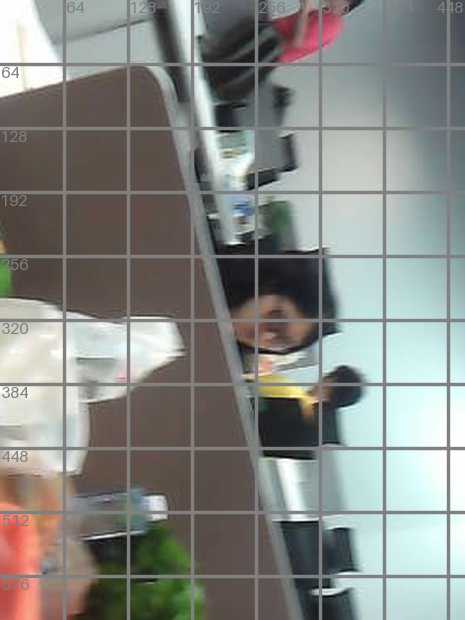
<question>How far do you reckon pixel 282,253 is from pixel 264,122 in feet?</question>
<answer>8.5 ft</answer>
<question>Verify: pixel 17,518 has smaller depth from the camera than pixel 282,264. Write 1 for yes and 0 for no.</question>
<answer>1</answer>
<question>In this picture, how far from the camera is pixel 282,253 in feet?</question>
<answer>6.1 ft</answer>
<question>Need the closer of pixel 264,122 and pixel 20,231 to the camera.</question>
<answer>pixel 20,231</answer>
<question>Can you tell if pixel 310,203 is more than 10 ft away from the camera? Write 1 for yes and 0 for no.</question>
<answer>1</answer>
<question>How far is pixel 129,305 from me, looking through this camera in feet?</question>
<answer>3.3 ft</answer>
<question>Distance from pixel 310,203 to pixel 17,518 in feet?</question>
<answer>15.8 ft</answer>
